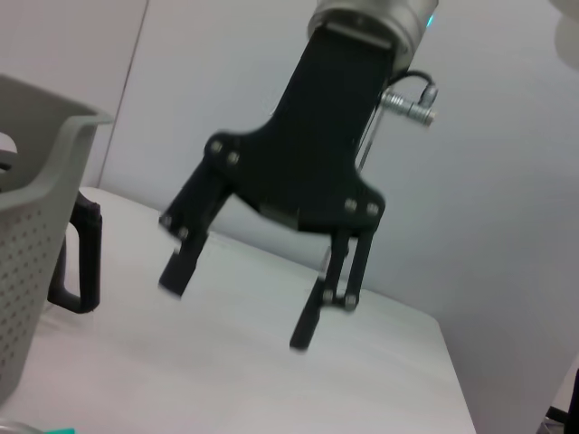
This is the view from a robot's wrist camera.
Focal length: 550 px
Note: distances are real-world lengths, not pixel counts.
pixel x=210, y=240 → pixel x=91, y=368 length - 40.0cm.
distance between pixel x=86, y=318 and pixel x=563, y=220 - 64.7cm.
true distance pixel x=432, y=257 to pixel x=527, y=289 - 14.1cm.
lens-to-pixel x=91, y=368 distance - 41.5cm.
